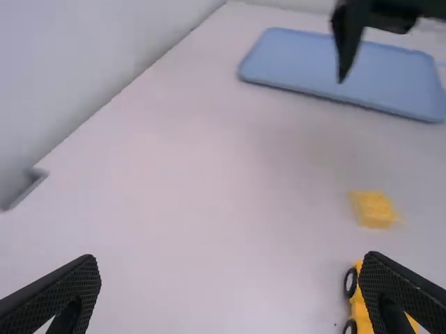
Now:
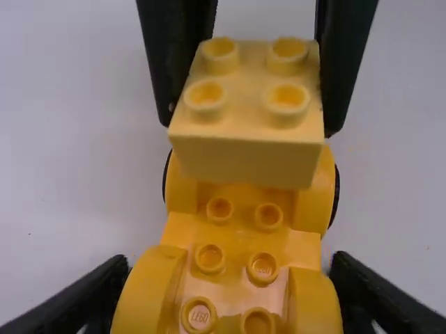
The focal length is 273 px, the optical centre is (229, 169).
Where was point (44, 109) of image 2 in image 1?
[269, 214]
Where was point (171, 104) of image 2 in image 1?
moved
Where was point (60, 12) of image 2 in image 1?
[265, 149]
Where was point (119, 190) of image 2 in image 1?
[310, 269]
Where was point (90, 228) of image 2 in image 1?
[300, 284]
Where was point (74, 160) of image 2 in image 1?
[288, 248]
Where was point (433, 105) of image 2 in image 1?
out of view
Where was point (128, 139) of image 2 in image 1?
[311, 243]
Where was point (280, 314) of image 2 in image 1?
out of view
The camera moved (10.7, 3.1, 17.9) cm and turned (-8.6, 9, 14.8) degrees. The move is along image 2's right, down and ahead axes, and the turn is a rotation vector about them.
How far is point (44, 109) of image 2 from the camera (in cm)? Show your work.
In image 1: (269, 214)
Lens distortion: small
Without the rotation = (269, 214) rotated by (8.6, -9, -14.8) degrees = (231, 167)
Disparity in x = 231 - 44 = 187 px
Pixels from centre = 231 - 229 = 2 px
Depth = (focal length * move right - pixels from centre * move ahead) / disparity = (273 * 10.7 - 2 * 17.9) / 187 = (2921.1 - 35.8) / 187 = 2885.3 / 187 = 15.4 cm
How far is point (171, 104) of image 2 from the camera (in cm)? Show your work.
In image 1: it moved, so can't triangulate
Estimated depth ~ 6.3 cm
